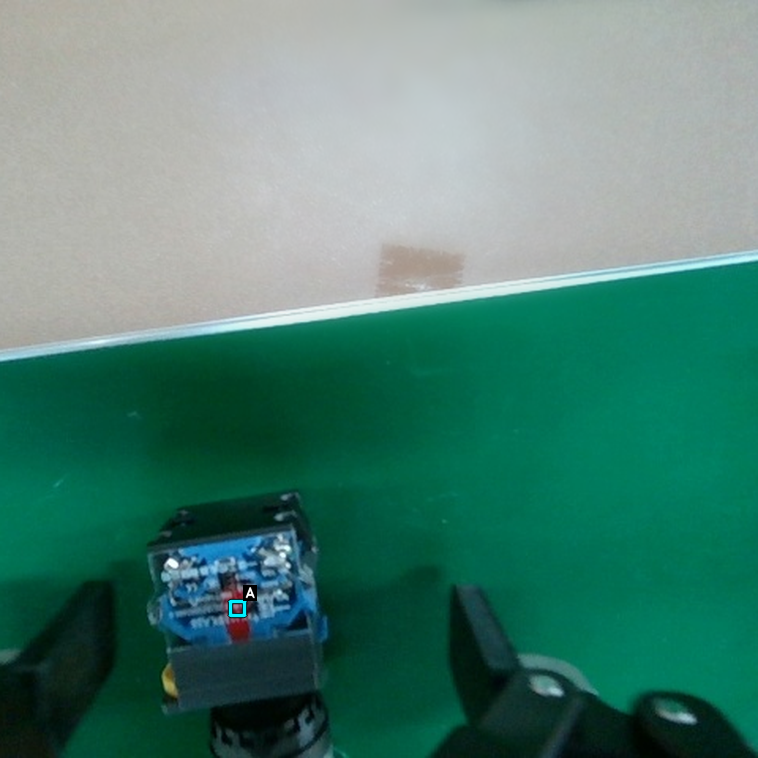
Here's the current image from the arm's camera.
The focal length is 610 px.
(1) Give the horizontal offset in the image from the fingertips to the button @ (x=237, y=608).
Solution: Left: 0.3 inches.
